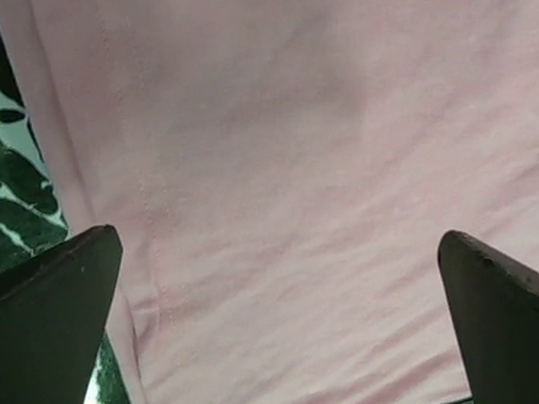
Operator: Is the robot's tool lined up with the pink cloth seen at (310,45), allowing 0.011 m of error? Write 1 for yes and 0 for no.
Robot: 0
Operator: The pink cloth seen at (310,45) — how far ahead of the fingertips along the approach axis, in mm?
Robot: 53
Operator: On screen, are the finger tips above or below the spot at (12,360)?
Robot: above
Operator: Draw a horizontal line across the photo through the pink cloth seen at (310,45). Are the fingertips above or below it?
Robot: below
